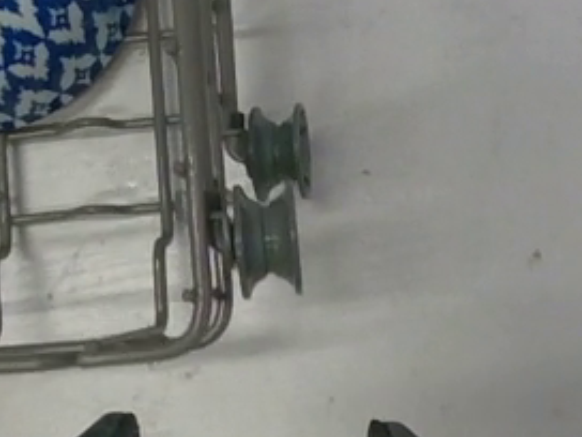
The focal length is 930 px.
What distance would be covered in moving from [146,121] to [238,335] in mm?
80

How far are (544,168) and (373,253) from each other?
0.064 meters

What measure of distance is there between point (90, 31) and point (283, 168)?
0.079m

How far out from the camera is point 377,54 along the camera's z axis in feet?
1.063

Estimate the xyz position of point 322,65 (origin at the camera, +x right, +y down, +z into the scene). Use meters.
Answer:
(0.010, -0.052, 0.325)

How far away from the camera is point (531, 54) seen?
12.62 inches

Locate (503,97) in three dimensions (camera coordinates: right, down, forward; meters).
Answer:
(0.071, -0.040, 0.320)

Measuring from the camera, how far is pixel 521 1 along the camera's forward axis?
0.322 metres

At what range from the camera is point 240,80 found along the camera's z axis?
327 mm

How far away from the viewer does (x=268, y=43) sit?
1.073ft

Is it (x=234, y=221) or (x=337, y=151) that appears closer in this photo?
(x=234, y=221)

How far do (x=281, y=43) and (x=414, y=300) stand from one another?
9.9 centimetres

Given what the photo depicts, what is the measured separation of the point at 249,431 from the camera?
31.8cm

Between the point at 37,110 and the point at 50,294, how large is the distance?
6.4 centimetres

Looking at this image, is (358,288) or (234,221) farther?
(358,288)

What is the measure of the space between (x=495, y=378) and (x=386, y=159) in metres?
0.083

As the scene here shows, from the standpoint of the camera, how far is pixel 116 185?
32.7cm

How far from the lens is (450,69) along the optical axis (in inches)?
12.68

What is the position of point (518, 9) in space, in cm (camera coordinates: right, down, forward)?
(7.6, -6.9, 32.2)

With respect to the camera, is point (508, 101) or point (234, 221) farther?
point (508, 101)

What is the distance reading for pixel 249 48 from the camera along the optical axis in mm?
327
